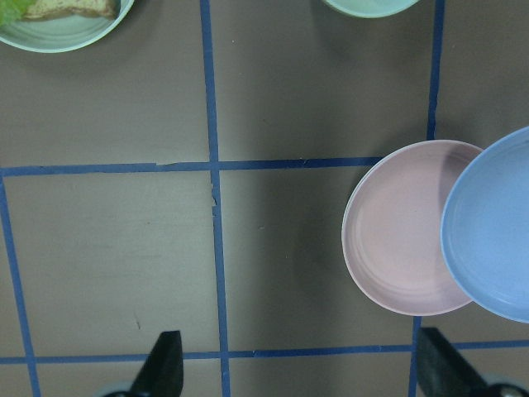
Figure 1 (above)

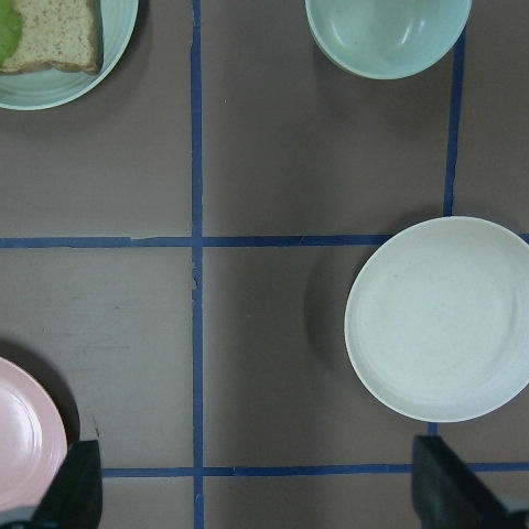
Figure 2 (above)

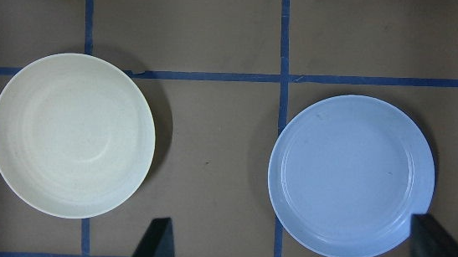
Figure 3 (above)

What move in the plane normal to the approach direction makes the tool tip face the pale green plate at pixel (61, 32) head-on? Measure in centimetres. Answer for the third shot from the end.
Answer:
Left 22.3 cm / up 20.0 cm.
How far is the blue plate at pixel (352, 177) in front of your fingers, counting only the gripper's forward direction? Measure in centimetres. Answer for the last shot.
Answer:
32.2 cm.
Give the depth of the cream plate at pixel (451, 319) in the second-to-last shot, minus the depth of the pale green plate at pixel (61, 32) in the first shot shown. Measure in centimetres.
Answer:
11.7 cm.
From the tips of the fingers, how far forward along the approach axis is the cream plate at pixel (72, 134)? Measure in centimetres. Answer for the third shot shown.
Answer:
32.8 cm.
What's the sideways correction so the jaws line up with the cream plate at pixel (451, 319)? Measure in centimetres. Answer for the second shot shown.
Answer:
Right 22.0 cm.
